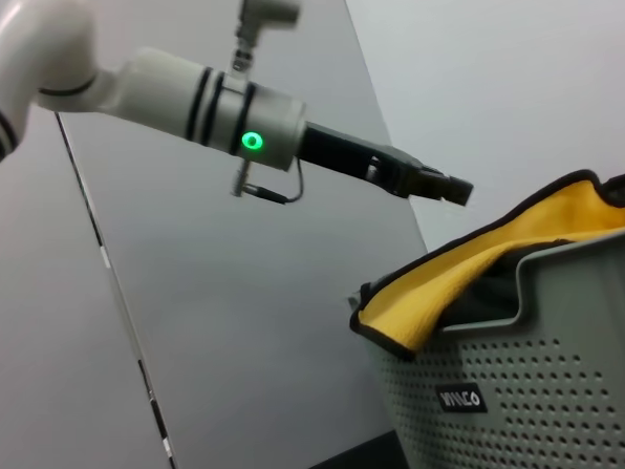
Q1. Which of the grey wall at 239,356 and the towel at 469,273 is at the front, depth-wise?
[A] the grey wall
[B] the towel
A1. [B] the towel

Q2. Compute the norm of the vector from the spot at 619,54 to the grey wall at 239,356.
[A] 34.5 cm
[B] 49.5 cm
A2. [B] 49.5 cm

Q3. What depth would a depth sensor at the camera report for the spot at 376,446?
[A] 73.2 cm
[B] 43.5 cm
A3. [A] 73.2 cm

Q4. From the viewpoint of this shot, is the box at 532,387 under 98 cm away?
[A] Yes
[B] No
A4. [A] Yes

Q5. Work out how far the spot at 619,54 is from the camera's viewpoint.
[A] 57.0 cm
[B] 27.1 cm
A5. [A] 57.0 cm

Q6. Looking at this photo, what's the depth of the spot at 546,427?
[A] 39.8 cm
[B] 78.1 cm
A6. [A] 39.8 cm

Q7. The spot at 610,97 vs the spot at 126,207, which is nearer the lens?
[A] the spot at 126,207
[B] the spot at 610,97
A7. [B] the spot at 610,97

